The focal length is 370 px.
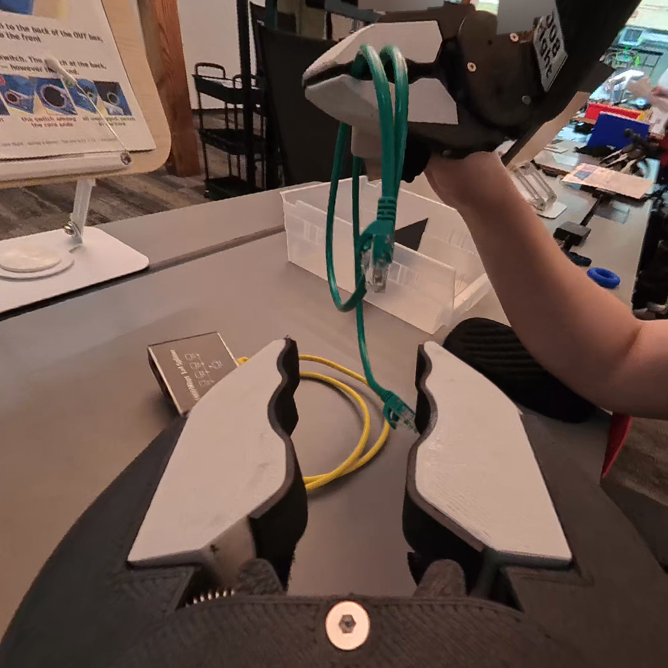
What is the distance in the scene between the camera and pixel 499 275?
0.362 m

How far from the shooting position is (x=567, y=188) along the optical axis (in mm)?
1469

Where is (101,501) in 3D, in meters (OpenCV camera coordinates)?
(-0.045, 0.033, 0.072)

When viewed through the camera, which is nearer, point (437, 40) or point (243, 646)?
point (243, 646)

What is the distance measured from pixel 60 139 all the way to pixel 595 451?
24.58 inches

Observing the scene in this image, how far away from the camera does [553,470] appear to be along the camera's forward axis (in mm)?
71

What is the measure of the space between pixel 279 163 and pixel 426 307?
9.134ft

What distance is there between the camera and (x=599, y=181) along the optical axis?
147.7 centimetres

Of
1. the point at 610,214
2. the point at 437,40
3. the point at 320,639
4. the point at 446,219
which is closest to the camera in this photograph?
the point at 320,639

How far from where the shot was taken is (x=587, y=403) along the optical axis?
1.243ft

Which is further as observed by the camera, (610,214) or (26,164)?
(610,214)

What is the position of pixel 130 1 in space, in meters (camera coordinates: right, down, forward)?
(-1.841, -3.005, 3.880)

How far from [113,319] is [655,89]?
4.050 meters

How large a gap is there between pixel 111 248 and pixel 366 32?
0.475m

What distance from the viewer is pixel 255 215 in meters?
0.746

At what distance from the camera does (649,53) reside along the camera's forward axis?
14.345 ft

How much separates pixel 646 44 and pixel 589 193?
16.426 feet

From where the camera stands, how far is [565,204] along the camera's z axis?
1277 mm

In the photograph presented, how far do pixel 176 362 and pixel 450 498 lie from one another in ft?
1.005

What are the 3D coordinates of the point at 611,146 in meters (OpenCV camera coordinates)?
(1.640, -1.073, 2.170)

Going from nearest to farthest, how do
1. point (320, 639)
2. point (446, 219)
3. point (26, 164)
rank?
point (320, 639) < point (26, 164) < point (446, 219)

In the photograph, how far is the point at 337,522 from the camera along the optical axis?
0.879 feet
